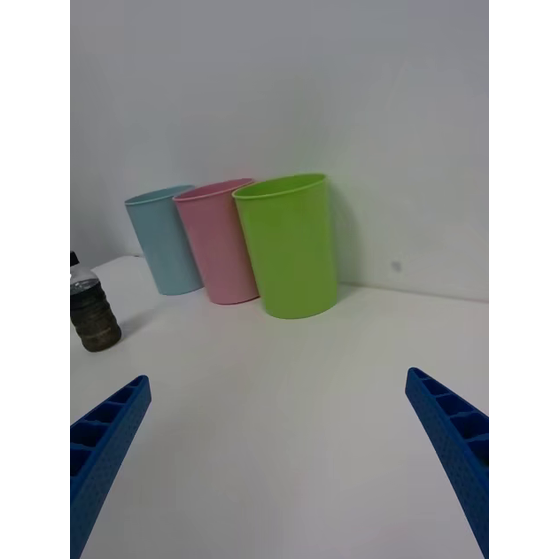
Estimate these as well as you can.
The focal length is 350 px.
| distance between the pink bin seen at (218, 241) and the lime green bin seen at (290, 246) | 16 cm |
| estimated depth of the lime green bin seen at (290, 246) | 53 cm |
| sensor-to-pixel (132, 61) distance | 74 cm |
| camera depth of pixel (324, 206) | 53 cm |
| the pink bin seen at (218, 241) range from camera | 62 cm |
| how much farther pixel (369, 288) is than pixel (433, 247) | 10 cm |
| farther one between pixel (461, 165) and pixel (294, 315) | pixel (294, 315) |
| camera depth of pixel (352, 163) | 55 cm |
